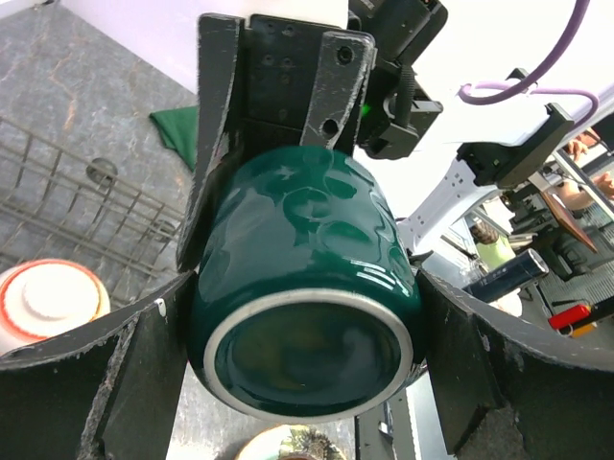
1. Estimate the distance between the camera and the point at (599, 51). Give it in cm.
71.9 centimetres.
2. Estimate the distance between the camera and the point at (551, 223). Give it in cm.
372.0 centimetres.
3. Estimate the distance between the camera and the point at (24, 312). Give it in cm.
31.7 centimetres.
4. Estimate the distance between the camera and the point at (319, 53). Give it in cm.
17.0 centimetres.
